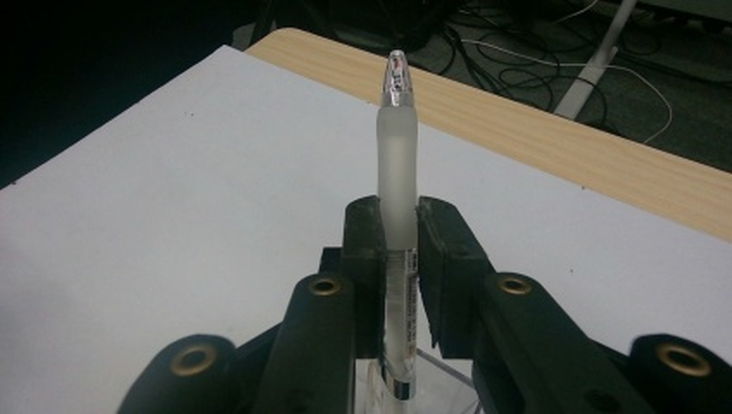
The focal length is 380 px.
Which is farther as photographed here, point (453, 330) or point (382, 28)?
point (382, 28)

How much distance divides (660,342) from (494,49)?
67.82 inches

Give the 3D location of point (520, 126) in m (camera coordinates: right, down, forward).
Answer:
(0.150, -0.078, 0.359)

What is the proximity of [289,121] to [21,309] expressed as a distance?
0.778ft

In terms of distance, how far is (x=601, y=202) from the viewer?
27.8cm

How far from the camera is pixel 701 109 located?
1.287 m

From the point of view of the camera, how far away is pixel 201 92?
1.233 feet

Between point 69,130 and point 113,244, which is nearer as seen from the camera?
point 113,244

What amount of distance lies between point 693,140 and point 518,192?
1.325 meters

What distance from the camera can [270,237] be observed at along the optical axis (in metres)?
0.272

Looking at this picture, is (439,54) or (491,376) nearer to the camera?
(491,376)

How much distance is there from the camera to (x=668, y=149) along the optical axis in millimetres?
1182

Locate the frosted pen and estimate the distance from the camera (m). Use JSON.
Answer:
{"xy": [396, 173], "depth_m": 0.100}

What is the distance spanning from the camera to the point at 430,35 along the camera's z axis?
163.1 cm

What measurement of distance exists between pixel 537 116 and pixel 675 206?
138 mm

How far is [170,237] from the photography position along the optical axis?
27.6 cm

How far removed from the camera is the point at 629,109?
4.273 ft

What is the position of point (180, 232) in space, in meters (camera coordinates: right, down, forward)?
(-0.137, 0.018, 0.278)
